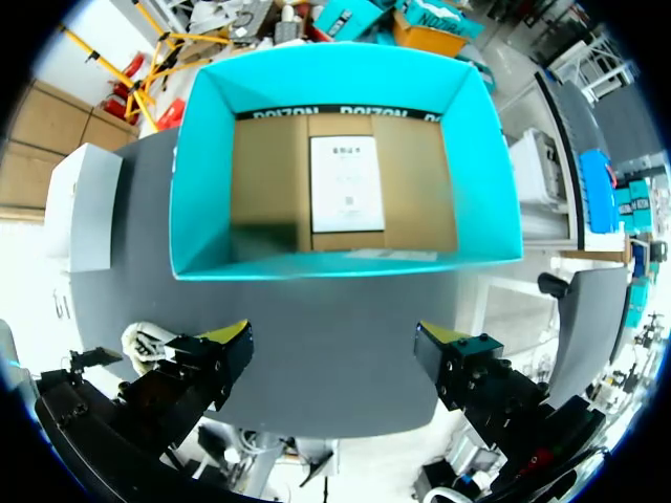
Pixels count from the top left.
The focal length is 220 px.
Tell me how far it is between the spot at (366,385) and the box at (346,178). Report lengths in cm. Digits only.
36.5

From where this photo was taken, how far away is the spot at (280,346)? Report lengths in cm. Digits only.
34.8

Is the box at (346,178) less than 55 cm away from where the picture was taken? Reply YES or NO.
YES

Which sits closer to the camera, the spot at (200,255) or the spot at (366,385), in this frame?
spot at (200,255)

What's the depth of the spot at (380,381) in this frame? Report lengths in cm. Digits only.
35.1

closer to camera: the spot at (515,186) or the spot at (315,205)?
spot at (515,186)

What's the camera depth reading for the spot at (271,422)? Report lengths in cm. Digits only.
34.9

